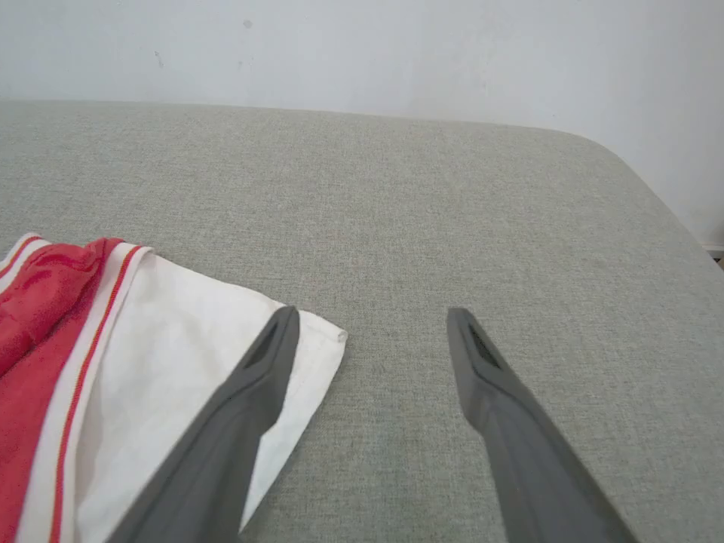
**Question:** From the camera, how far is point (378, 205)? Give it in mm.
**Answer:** 272 mm

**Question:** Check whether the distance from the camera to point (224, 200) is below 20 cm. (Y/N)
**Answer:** N

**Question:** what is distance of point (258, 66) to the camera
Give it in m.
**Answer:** 0.503 m

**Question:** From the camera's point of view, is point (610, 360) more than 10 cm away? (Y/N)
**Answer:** Y

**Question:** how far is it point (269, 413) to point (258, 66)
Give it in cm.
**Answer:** 53.5 cm

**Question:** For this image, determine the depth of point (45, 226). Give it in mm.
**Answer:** 229 mm

